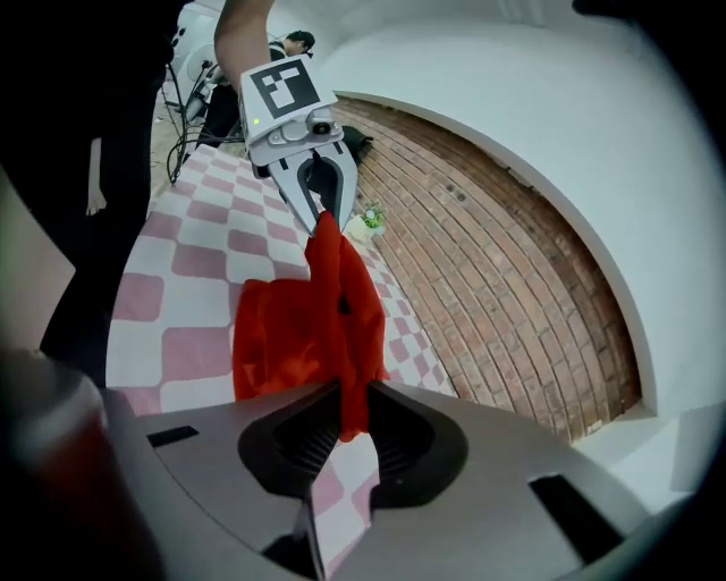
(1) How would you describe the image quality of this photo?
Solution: The image is brightly lit and slightly soft, with strong wide-angle distortion and dark corners.
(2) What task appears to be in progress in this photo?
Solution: Handling or folding a cloth
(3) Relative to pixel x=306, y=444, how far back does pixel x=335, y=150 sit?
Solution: by 9.8 centimeters
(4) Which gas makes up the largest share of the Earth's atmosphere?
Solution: Nitrogen
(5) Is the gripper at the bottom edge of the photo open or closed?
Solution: Closed on the material
